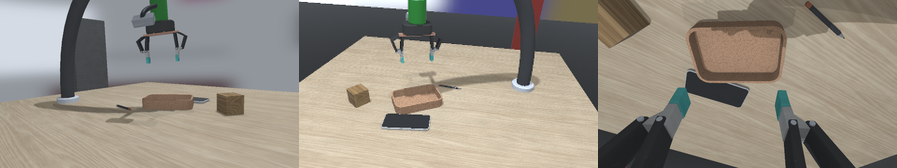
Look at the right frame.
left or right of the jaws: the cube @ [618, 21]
left
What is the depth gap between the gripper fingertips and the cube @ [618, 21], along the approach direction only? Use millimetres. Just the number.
110
